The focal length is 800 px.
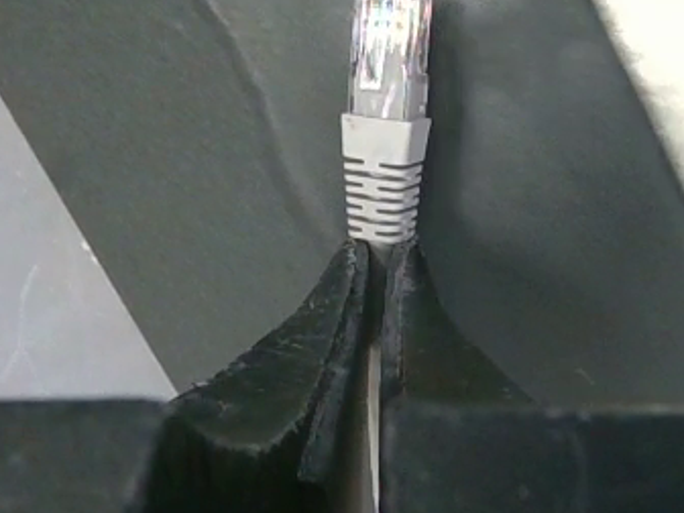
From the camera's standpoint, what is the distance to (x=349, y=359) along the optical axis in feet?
0.317

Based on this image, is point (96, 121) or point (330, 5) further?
point (96, 121)

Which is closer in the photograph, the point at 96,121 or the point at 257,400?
the point at 257,400

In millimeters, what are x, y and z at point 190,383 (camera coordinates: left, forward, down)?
(34, 190, 28)

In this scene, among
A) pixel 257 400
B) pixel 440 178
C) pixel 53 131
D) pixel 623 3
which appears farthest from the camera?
pixel 53 131

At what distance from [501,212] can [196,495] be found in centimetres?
12.0

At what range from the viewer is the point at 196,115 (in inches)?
6.50

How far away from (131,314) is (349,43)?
0.081m

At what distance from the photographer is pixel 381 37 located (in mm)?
131

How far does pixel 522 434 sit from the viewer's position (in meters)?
0.034

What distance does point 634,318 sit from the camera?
0.153 m

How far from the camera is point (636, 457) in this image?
0.033 meters

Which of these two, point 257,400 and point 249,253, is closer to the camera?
point 257,400

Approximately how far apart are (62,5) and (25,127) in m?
0.029

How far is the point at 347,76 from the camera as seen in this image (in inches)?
6.01

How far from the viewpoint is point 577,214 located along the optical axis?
0.149 m

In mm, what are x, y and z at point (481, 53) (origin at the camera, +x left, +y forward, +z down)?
(-26, 144, -37)

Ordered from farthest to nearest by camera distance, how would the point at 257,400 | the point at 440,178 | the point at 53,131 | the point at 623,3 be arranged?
the point at 53,131
the point at 440,178
the point at 623,3
the point at 257,400

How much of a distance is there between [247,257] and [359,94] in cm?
5.2

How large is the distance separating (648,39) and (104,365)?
0.461ft

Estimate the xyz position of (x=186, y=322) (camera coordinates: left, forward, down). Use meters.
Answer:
(0.034, 0.184, 0.014)

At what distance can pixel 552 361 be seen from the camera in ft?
0.529

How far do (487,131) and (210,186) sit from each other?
59 millimetres
